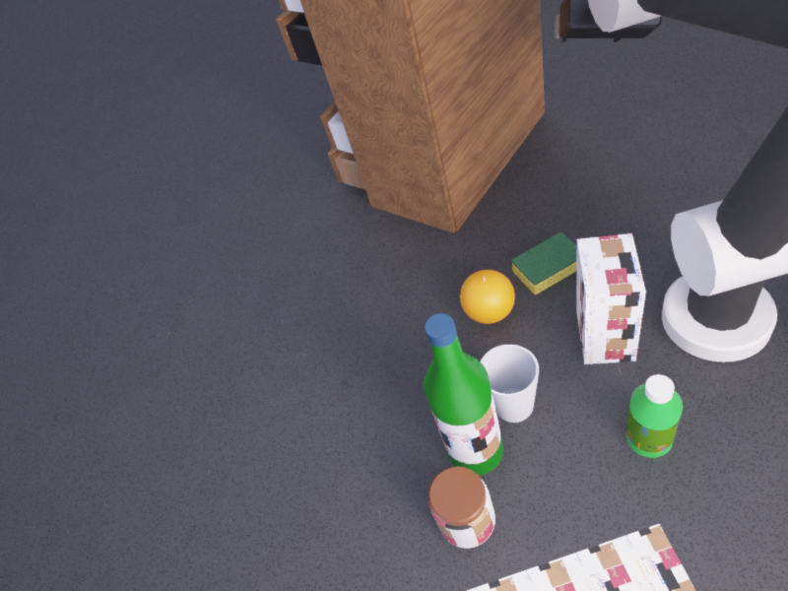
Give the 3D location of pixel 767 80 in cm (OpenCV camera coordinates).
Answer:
(70.3, -40.5, 118.4)

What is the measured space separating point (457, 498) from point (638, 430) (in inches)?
9.43

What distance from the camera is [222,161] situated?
141.5cm

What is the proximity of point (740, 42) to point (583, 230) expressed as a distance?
588 millimetres

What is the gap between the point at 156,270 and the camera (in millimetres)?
1240

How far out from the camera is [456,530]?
28.85 inches

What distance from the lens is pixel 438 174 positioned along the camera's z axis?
1021 mm

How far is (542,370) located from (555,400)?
51 millimetres

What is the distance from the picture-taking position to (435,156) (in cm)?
98.9

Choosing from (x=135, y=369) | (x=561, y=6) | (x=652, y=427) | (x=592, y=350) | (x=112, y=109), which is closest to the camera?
(x=652, y=427)

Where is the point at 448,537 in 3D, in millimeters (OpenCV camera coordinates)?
(67, 297, 772)

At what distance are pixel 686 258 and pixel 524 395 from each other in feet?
0.881

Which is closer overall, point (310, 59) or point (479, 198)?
point (310, 59)

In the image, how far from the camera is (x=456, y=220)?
3.634 ft

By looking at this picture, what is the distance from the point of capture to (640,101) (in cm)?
122.5

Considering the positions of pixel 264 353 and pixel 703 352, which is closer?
pixel 703 352

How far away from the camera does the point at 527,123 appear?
1.220 meters
